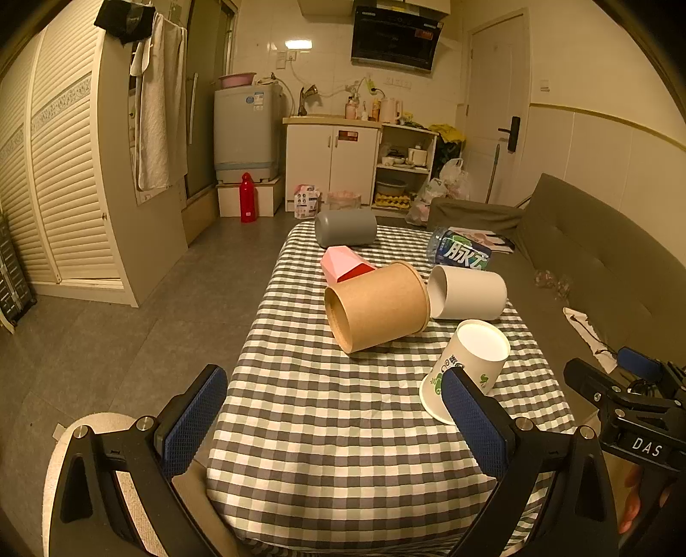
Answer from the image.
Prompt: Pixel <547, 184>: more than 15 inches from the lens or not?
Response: Yes.

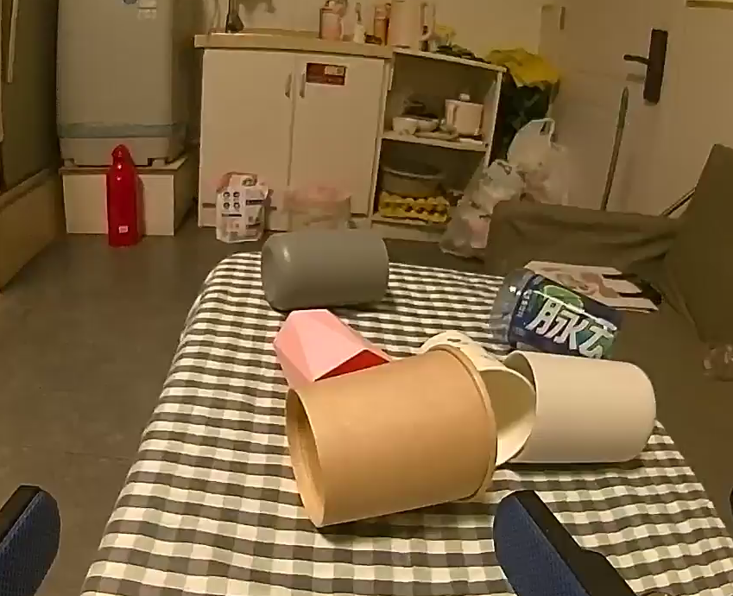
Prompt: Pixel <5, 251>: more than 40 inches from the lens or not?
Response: Yes.

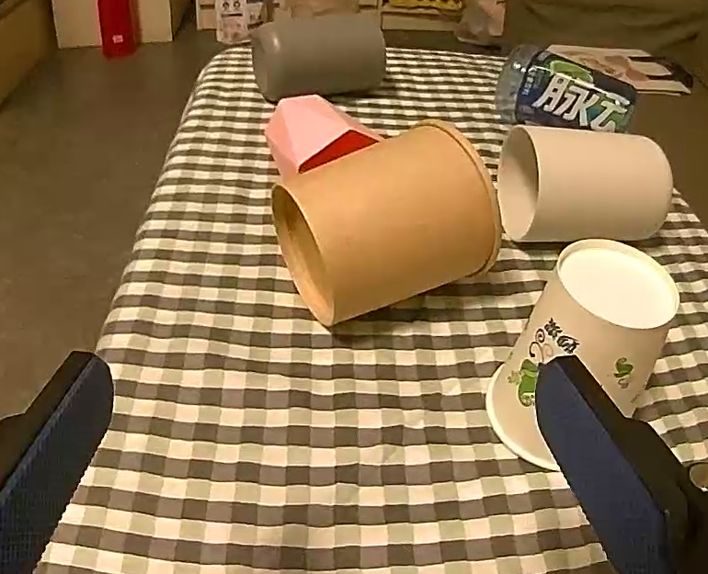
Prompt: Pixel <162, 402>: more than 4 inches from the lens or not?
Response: Yes.

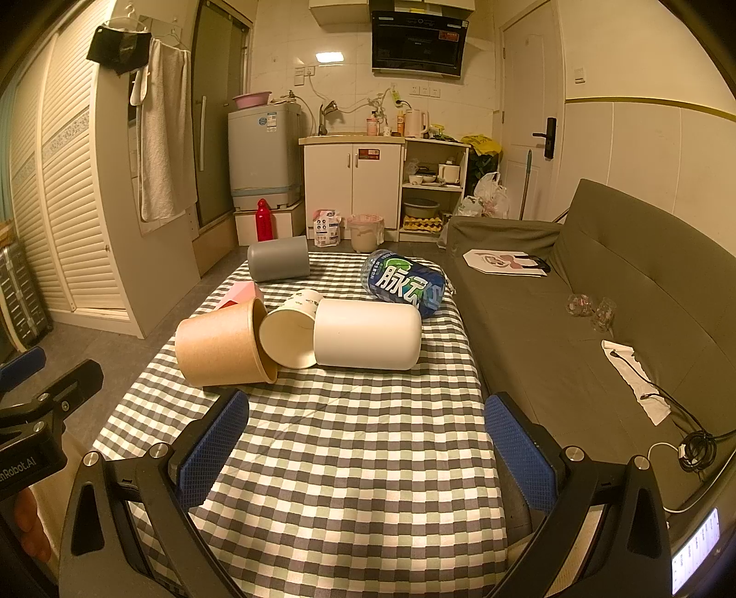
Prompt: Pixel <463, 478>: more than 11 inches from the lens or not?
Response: No.

